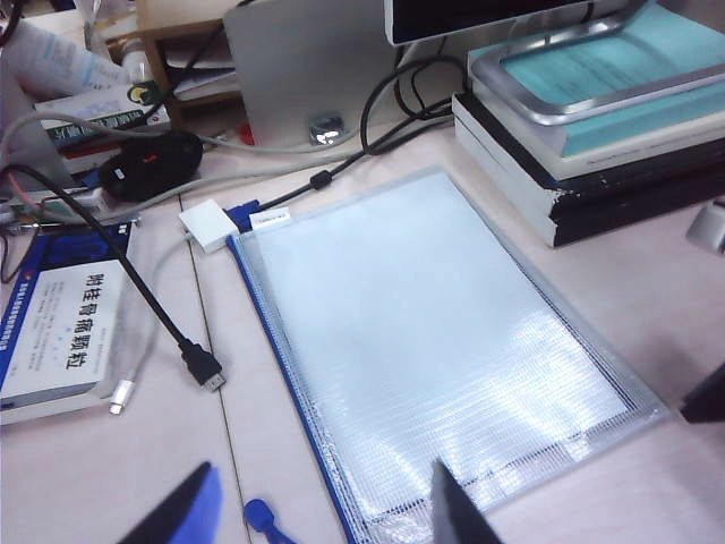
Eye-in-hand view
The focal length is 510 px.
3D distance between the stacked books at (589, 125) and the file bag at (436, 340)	9 in
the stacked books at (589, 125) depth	18 in
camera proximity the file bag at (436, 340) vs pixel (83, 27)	the file bag at (436, 340)
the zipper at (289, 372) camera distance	16 in
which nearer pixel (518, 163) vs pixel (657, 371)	pixel (657, 371)
